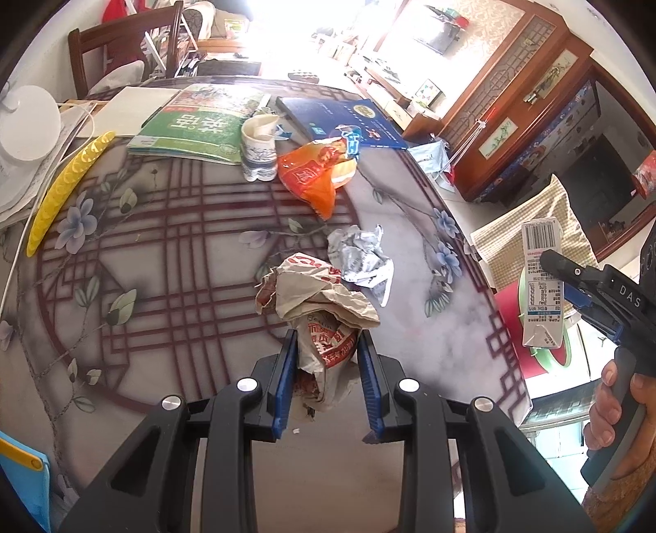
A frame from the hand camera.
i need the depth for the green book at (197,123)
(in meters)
The green book at (197,123) sits about 0.299 meters away.
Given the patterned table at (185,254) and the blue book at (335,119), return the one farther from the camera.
The blue book, by depth.
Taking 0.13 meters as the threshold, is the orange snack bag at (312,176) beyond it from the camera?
Yes
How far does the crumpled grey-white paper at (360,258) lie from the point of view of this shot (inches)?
I'd say 9.5 inches.
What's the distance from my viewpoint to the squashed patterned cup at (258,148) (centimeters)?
23.6 centimeters, roughly.
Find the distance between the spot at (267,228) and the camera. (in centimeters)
Around 27.6 centimeters.
